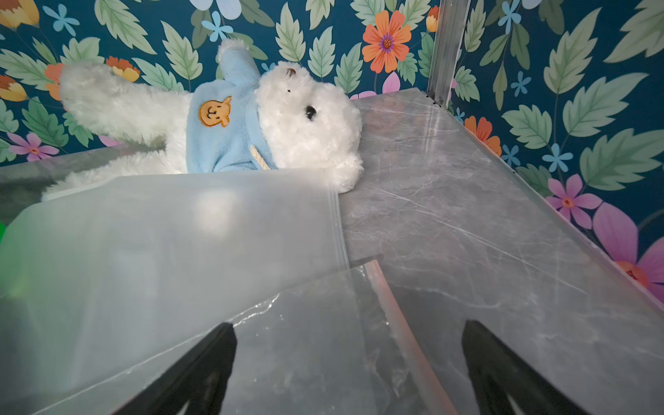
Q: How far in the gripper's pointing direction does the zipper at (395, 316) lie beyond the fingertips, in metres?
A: 0.06 metres
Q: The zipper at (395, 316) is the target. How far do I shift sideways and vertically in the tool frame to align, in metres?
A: right 0.04 metres, down 0.06 metres
